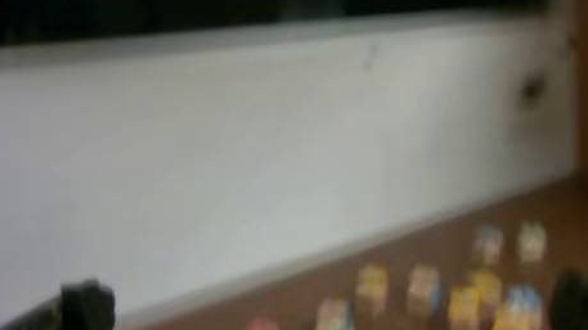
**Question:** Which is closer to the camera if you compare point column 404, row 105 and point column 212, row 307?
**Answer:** point column 212, row 307

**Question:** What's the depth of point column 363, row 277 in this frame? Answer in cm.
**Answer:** 66.8 centimeters

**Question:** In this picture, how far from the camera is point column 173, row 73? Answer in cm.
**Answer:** 60.3 centimeters

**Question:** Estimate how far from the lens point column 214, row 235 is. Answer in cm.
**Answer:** 65.8 centimeters

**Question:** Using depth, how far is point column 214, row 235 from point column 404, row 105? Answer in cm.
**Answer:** 41.6 centimeters

